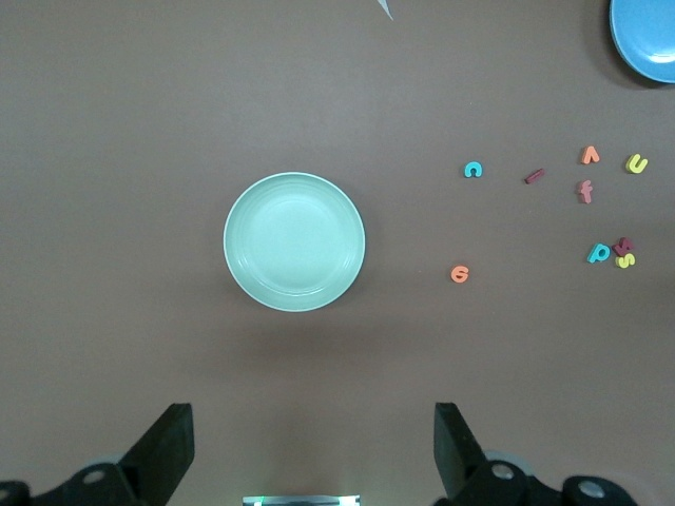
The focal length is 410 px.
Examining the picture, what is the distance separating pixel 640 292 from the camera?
2.079 ft

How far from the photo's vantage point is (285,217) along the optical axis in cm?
58.3

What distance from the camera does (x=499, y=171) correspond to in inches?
23.16

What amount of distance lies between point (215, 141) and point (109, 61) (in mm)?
170

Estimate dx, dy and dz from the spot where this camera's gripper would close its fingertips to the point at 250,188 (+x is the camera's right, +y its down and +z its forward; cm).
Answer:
(-11.2, -15.6, 38.9)

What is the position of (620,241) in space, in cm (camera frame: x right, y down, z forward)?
(42.4, -2.4, 61.3)

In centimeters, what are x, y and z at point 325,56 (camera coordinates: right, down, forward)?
(-2.1, -27.1, 54.8)

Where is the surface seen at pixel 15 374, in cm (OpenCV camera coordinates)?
(-49.6, 17.9, 61.7)

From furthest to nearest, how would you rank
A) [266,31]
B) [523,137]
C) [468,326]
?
1. [468,326]
2. [523,137]
3. [266,31]

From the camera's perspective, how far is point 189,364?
2.053ft

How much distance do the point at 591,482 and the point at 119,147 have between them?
0.625 metres

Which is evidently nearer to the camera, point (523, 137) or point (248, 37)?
point (248, 37)

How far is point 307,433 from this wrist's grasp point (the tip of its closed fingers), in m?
0.543

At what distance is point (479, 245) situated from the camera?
0.608 meters

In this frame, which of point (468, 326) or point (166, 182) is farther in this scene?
point (468, 326)

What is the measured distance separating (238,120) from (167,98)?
0.327 ft

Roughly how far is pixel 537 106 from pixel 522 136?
44 millimetres

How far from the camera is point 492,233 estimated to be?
1.987 ft

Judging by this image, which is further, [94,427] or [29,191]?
[94,427]

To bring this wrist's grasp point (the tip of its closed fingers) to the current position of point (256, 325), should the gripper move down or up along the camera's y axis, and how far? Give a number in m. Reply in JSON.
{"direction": "down", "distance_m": 0.040}

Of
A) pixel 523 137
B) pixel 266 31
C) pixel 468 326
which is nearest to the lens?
pixel 266 31

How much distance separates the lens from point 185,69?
0.544 metres

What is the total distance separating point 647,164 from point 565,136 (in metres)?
0.133

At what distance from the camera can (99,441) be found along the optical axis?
2.114ft

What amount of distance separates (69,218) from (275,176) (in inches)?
12.02

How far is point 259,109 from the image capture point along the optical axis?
1.832ft

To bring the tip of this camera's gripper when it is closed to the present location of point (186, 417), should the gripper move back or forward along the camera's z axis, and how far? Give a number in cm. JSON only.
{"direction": "back", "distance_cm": 1.8}
